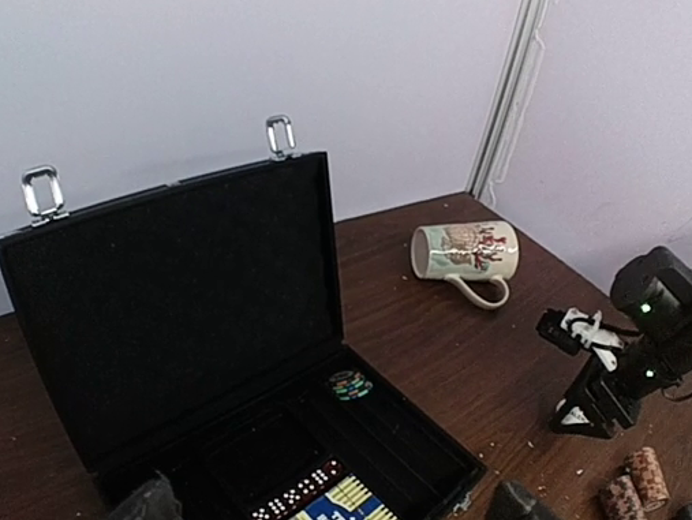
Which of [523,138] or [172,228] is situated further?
[523,138]

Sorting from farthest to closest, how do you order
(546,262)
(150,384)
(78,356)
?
(546,262), (150,384), (78,356)

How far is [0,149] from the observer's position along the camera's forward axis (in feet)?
1.24

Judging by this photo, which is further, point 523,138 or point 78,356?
point 523,138

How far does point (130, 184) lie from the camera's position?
0.51 m

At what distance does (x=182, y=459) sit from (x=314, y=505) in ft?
0.40

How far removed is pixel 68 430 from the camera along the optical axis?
0.984ft

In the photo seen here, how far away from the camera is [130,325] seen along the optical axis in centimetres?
33.1

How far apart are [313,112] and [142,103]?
24.1cm

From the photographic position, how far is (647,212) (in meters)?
0.69

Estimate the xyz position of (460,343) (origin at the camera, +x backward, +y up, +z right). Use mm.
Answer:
(-573, -106, 148)

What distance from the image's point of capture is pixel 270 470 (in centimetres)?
37.3

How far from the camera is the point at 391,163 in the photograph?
773 mm

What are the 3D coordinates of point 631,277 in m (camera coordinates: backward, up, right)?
(-0.358, -0.014, 0.256)

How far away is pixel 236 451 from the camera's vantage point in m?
0.38

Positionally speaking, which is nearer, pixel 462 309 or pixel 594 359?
pixel 594 359

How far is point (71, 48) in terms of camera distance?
1.230 ft

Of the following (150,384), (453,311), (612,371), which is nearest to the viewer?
(150,384)

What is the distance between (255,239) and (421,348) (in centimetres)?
26.2

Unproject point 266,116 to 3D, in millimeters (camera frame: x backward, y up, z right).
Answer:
(-574, 187, -102)

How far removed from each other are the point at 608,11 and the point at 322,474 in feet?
2.73

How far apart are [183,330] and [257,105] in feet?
1.05

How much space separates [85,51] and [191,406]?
371mm
